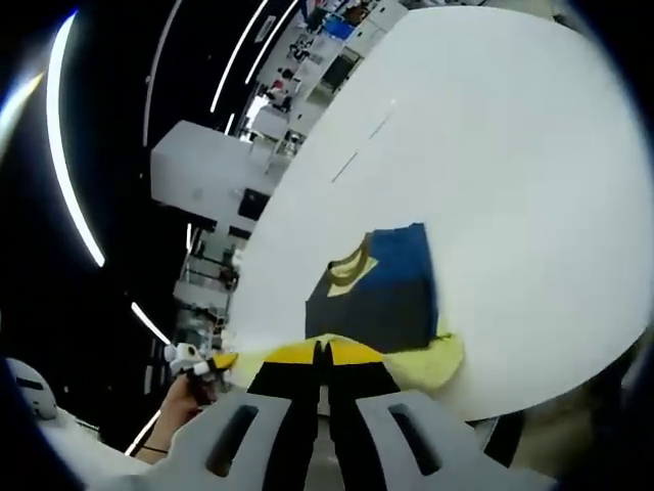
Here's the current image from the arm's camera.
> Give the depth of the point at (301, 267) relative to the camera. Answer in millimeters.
about 613 mm
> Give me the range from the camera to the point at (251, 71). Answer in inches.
about 193.5 in
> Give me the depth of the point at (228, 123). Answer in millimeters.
about 5705 mm
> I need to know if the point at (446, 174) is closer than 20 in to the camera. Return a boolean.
true
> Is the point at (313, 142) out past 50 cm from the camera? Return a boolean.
true
